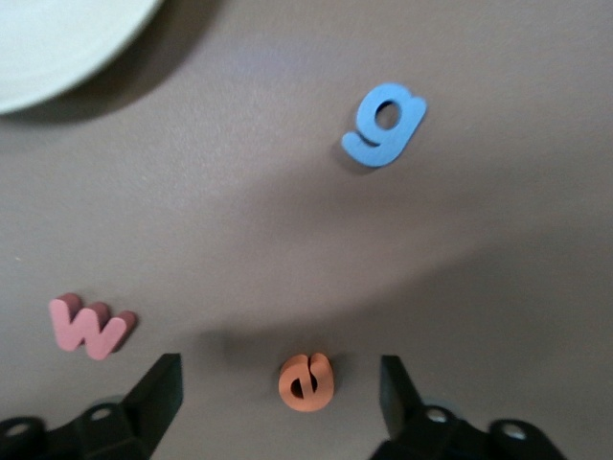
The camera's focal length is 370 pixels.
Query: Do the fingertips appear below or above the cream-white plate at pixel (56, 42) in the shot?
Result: below
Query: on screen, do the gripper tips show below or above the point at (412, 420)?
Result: above
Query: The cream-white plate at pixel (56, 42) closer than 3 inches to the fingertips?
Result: no
